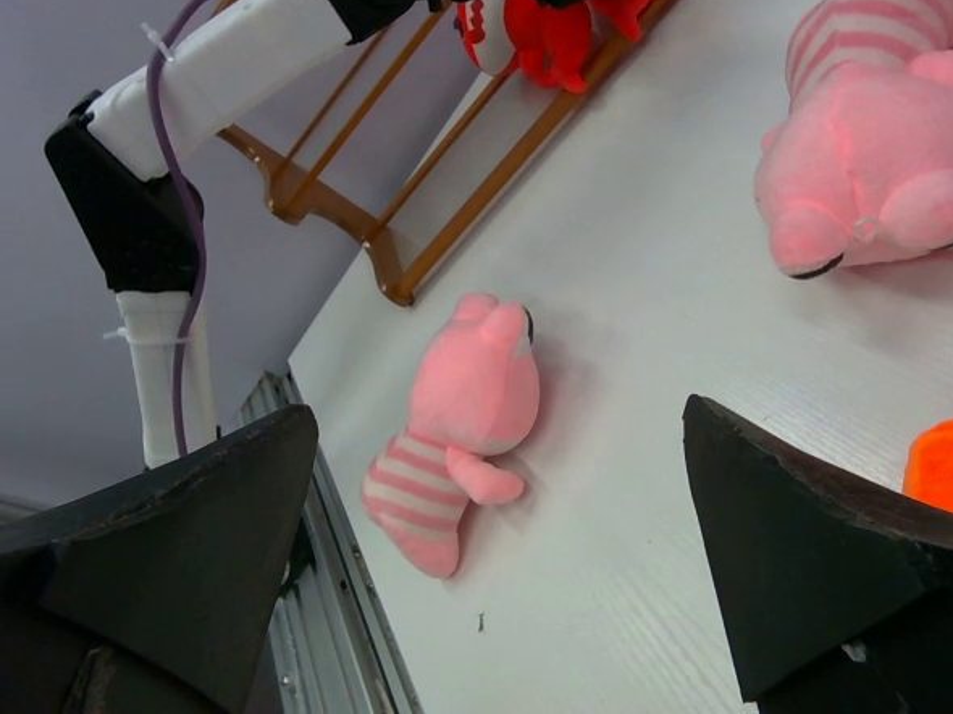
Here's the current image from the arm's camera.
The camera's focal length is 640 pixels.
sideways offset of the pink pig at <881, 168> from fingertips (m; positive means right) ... +0.165
